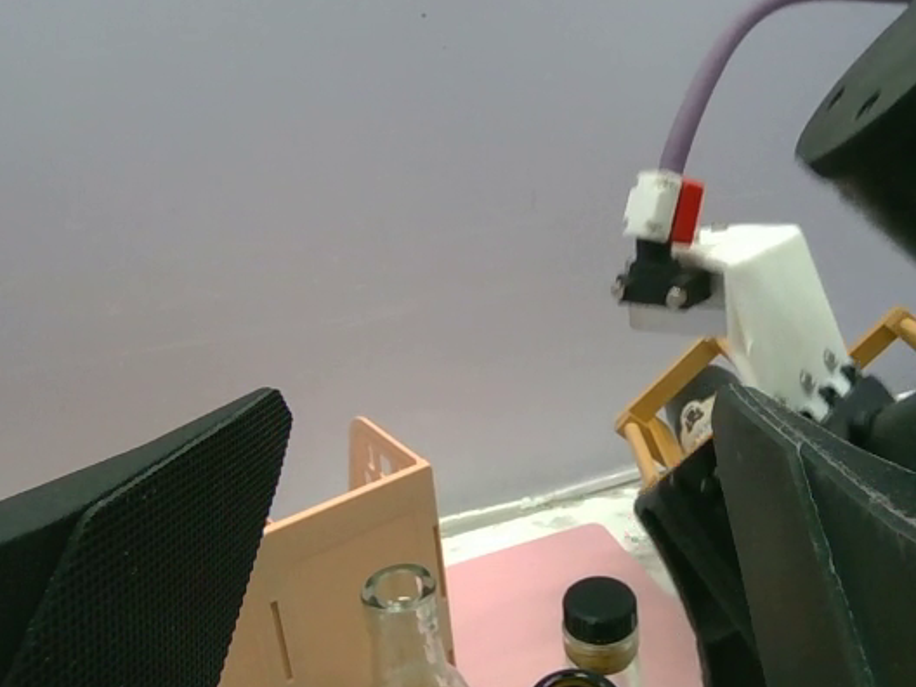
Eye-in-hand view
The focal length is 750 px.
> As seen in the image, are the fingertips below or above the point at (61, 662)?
above
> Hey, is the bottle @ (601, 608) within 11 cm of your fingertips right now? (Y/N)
N
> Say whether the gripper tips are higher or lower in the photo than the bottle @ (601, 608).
higher
